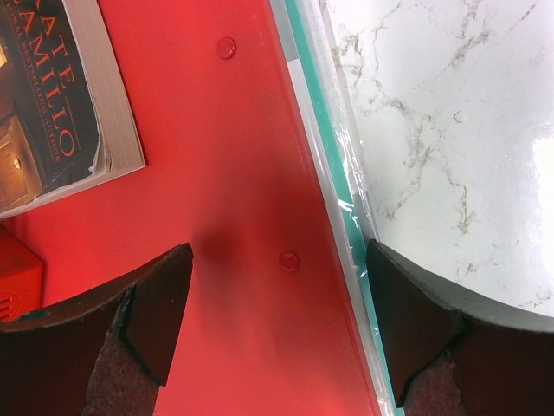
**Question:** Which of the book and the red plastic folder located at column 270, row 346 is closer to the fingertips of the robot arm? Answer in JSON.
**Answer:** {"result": "red plastic folder"}

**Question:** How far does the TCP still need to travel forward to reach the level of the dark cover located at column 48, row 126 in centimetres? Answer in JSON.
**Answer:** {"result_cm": 5.1}

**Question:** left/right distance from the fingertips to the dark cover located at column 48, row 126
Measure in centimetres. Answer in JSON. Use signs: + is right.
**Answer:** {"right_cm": -10.9}

